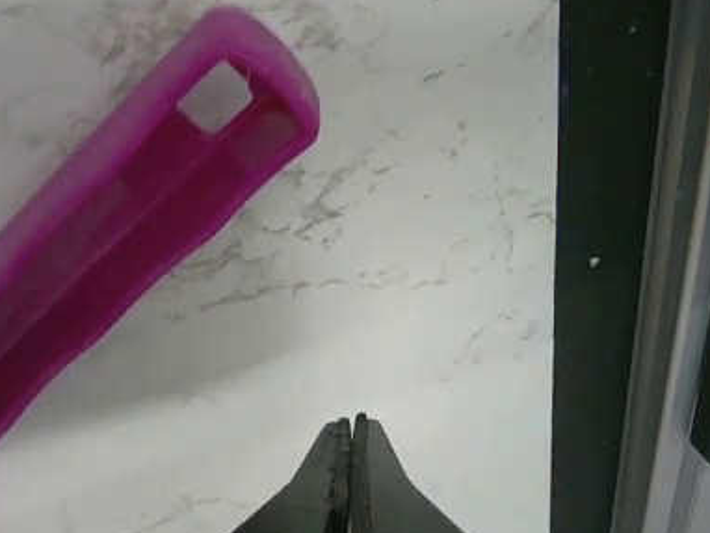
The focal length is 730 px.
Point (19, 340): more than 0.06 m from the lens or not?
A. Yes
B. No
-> A
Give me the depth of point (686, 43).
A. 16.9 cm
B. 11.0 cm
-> A
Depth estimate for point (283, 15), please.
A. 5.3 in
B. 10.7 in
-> A
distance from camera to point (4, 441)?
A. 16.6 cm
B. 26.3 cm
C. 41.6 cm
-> A
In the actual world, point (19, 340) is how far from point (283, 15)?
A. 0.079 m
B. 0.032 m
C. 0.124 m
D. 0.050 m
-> A
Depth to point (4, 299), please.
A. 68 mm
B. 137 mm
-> B
